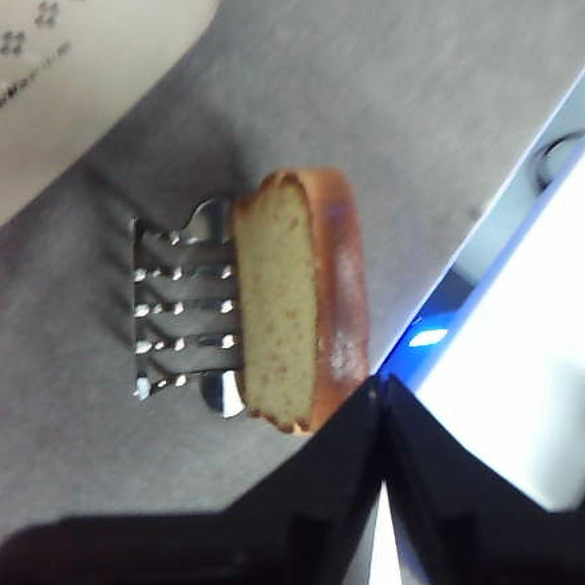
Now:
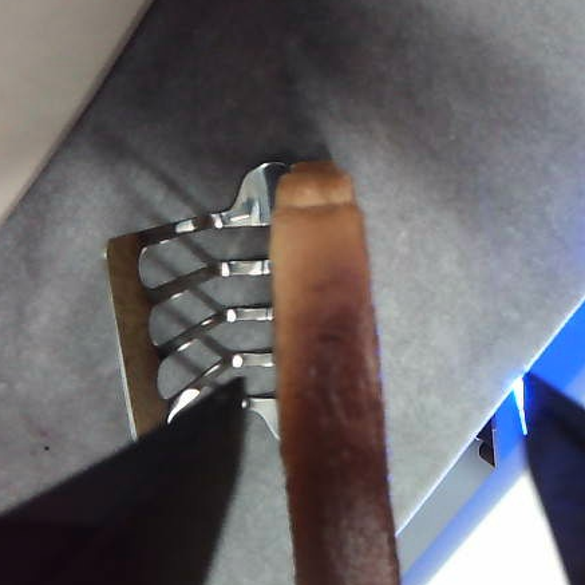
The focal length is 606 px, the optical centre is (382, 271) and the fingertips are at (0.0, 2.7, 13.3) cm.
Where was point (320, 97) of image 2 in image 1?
[255, 160]
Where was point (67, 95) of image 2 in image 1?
[93, 133]
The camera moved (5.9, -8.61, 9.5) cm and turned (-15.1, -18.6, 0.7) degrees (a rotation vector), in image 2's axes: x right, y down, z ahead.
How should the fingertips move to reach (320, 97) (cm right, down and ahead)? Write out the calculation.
Match in image 1: (255, 160)
Lens distortion: small
With the camera's turn undone = (255, 160) rotated by (15.1, 18.6, -0.7) degrees = (450, -15)
Shift in x = 450 - 320 = 130 px
Pixels from centre = 450 - 382 = 68 px
Depth = (focal length * move right - pixels from centre * move ahead) / shift = (606 * 5.9 - 68 * 9.5) / 130 = (3575.4 - 646) / 130 = 2929.4 / 130 = 22.5 cm
Right of the camera = (x - centre x) * depth / focal length = (320 - 382) * 22.5 / 606 = -2.3 cm
Down from the camera = (y - centre y) * depth / focal length = (97 - 271) * 22.5 / 606 = -6.5 cm
Offset = (right, down, depth) - fingertips = (-2.3, -6.5, 22.5) - (0.0, 2.7, 13.3) = (-2.3, -9.2, 9.2) cm
Would the fingertips close on that exact spot? no
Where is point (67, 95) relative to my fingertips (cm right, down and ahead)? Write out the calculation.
Match in image 1: (93, 133)
Lens distortion: small
With the camera's turn undone = (93, 133) rotated by (15.1, 18.6, -0.7) degrees = (291, -25)
Shift in x = 291 - 67 = 224 px
Pixels from centre = 291 - 382 = -91 px
Depth = (focal length * move right - pixels from centre * move ahead) / shift = (606 * 5.9 - (-91) * 9.5) / 224 = (3575.4 - (-864.5)) / 224 = 4439.9 / 224 = 19.8 cm
Right of the camera = (x - centre x) * depth / focal length = (67 - 382) * 19.8 / 606 = -10.3 cm
Down from the camera = (y - centre y) * depth / focal length = (95 - 271) * 19.8 / 606 = -5.8 cm
Offset = (right, down, depth) - fingertips = (-10.3, -5.8, 19.8) - (0.0, 2.7, 13.3) = (-10.3, -8.5, 6.5) cm
Would the fingertips close on that exact spot? no
